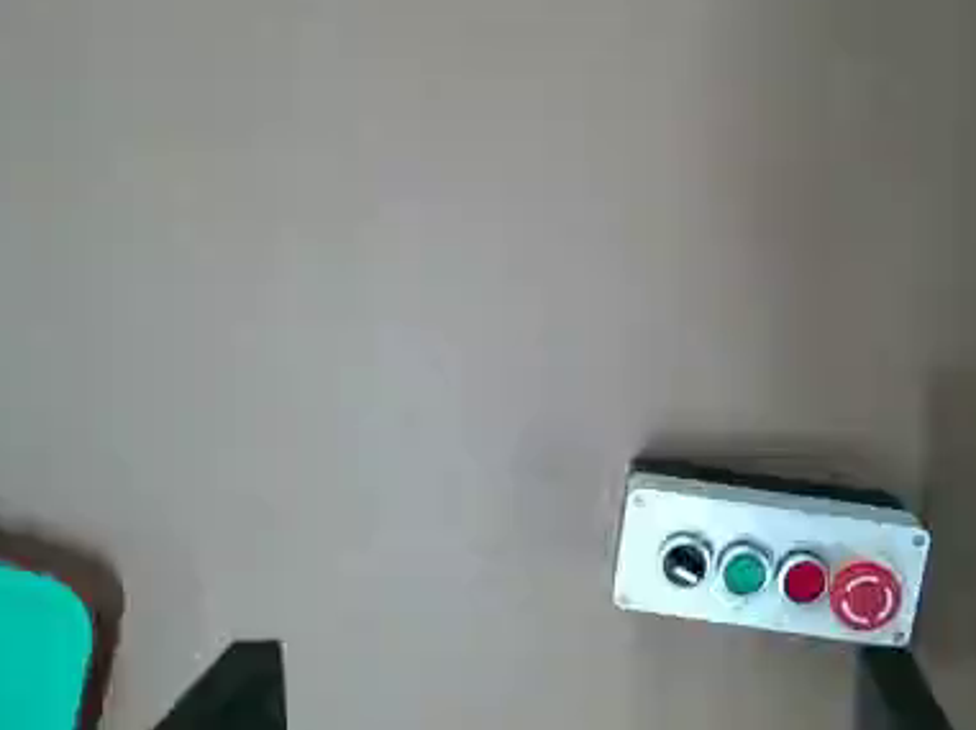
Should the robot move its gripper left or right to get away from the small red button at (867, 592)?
left
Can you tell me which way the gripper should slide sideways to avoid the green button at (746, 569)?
left
